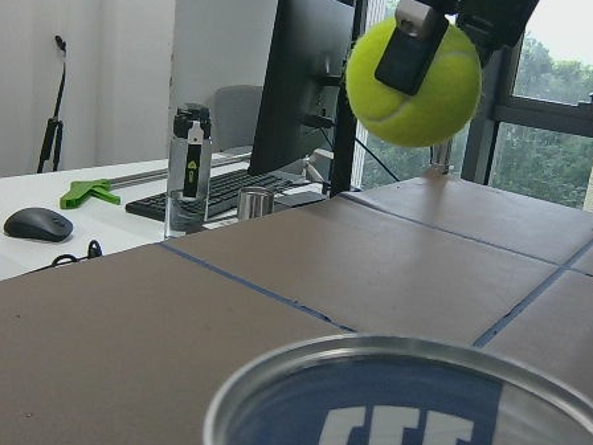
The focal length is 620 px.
Give me the range from the camera to point (167, 60). Measure in centimeters.
=> 235.8 cm
What distance is there between point (49, 335) and point (571, 276)? Measure in centimeters.
=> 65.4 cm
Where along the depth axis is point (200, 285), counting from the camera? Measure in centimeters.
=> 67.6 cm
Please tell me the depth of point (244, 264) as seen from the camera. Measure in centimeters.
=> 74.8 cm
does point (126, 180) sit closer to the lens than point (567, 293) does
True or false?
=> False
Between point (126, 180) and point (567, 293), how far is it? Measure in centimeters.
=> 98.6 cm
